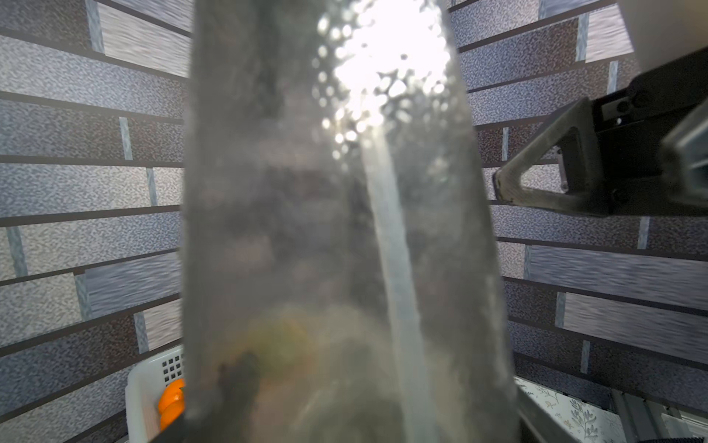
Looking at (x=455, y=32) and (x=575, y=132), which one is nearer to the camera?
(x=575, y=132)

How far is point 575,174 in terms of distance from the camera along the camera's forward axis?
0.134 m

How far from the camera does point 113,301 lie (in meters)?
0.457

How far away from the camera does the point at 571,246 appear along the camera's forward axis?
0.528 metres

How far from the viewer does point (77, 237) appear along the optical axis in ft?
1.371

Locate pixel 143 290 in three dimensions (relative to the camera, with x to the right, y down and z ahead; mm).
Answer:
(-425, 131, 492)

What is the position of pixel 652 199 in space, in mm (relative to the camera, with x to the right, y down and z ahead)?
(159, -11, 134)

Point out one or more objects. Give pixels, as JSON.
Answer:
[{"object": "dip tube", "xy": [395, 268]}, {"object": "held bottle", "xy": [336, 230]}]

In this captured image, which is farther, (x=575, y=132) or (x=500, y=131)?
(x=500, y=131)

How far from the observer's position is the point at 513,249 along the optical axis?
59.4 cm

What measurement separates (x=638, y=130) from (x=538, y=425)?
165mm

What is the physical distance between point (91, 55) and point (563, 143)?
26.69 inches

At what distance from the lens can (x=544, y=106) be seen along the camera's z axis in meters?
0.530

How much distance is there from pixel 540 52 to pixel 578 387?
682 millimetres

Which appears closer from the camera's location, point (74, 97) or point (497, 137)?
point (74, 97)

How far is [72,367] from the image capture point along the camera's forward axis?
1.377 ft

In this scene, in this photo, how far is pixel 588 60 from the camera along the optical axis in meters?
0.481

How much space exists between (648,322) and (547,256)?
188mm
